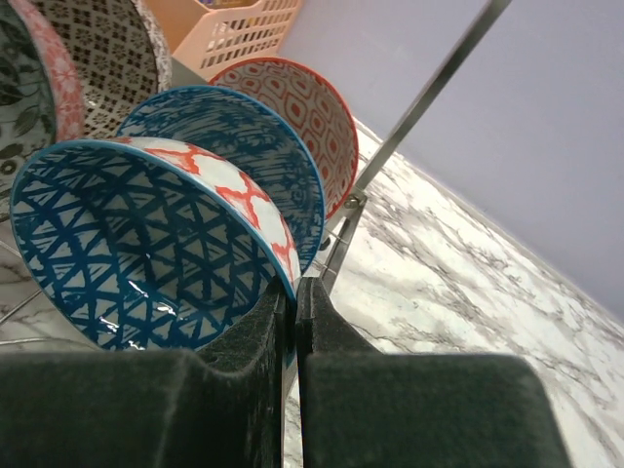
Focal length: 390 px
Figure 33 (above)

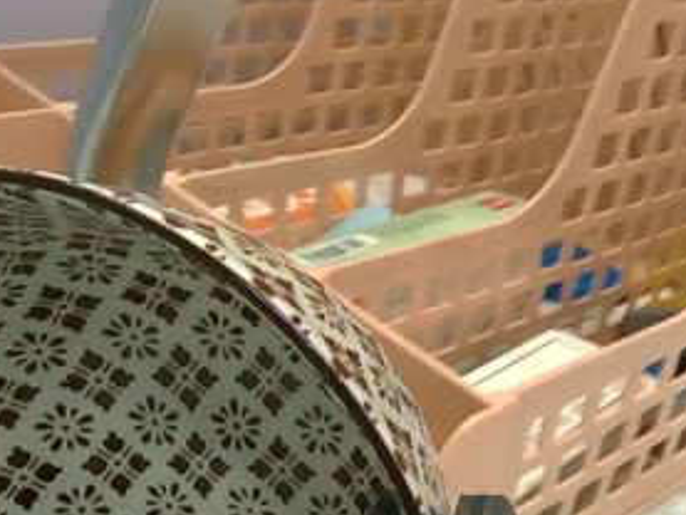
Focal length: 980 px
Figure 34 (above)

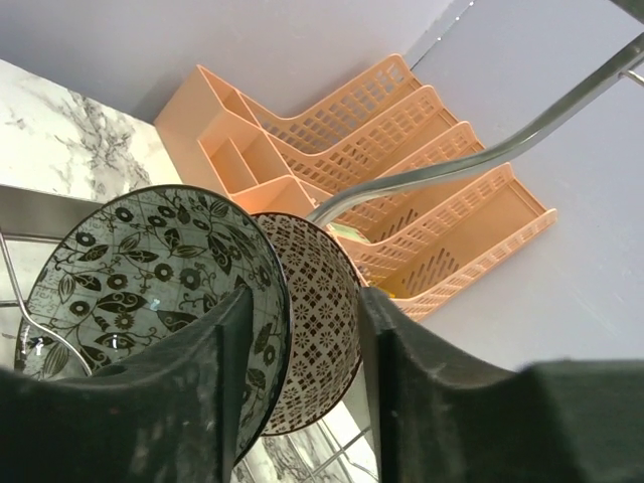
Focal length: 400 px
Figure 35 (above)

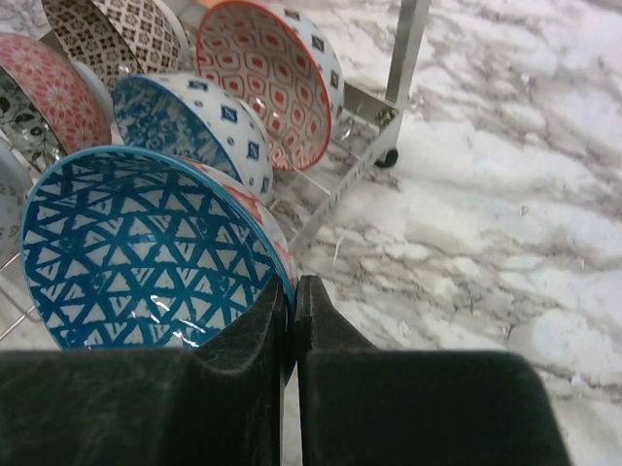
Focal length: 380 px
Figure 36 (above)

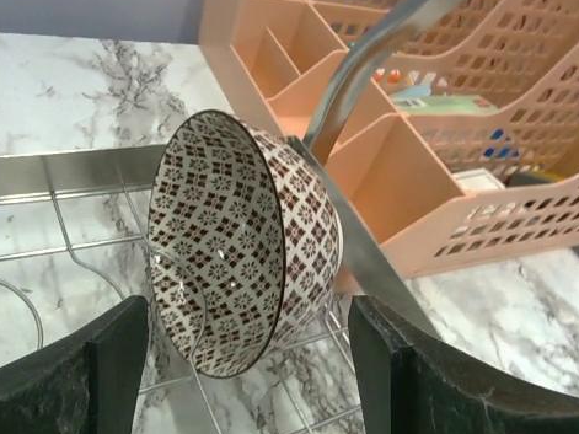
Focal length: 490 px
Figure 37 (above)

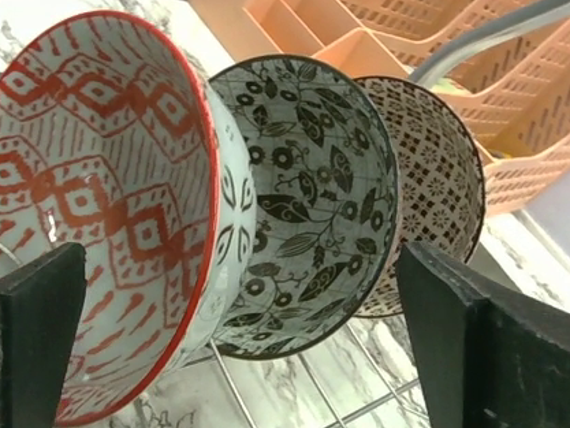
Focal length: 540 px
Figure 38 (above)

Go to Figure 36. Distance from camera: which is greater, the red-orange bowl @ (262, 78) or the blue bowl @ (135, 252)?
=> The red-orange bowl
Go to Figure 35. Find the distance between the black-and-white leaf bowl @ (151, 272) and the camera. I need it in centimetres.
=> 18.9 centimeters
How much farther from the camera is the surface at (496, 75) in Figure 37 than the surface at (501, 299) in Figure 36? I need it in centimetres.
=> 20.2 centimeters
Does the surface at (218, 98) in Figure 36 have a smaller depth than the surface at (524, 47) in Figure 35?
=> Yes
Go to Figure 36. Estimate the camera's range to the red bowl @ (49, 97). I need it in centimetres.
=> 21.7 centimeters
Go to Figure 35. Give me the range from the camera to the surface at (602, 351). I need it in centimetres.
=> 48.4 centimeters
